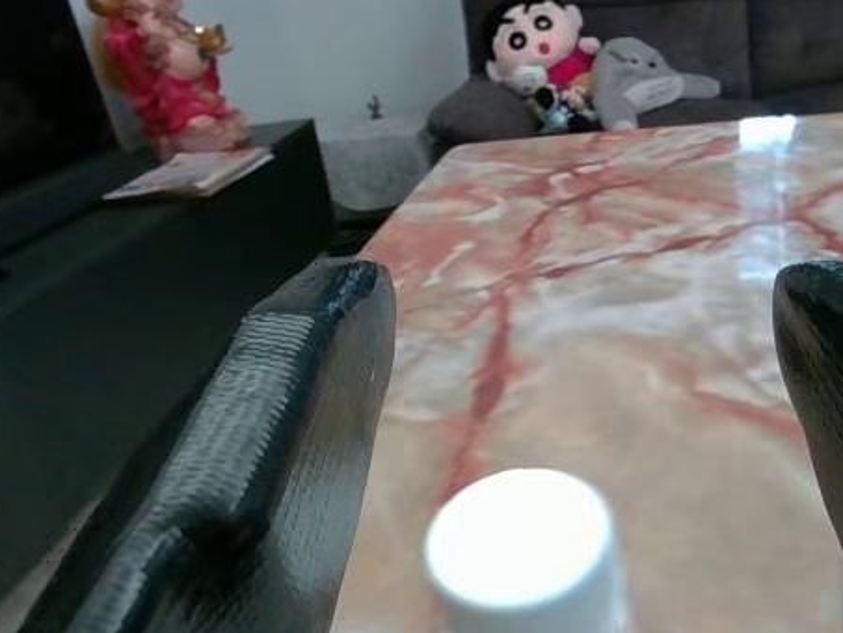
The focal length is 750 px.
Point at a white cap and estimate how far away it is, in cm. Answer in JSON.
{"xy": [523, 561], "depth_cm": 11.6}
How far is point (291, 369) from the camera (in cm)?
6.7
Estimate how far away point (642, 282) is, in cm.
49.2
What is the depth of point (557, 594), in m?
0.11
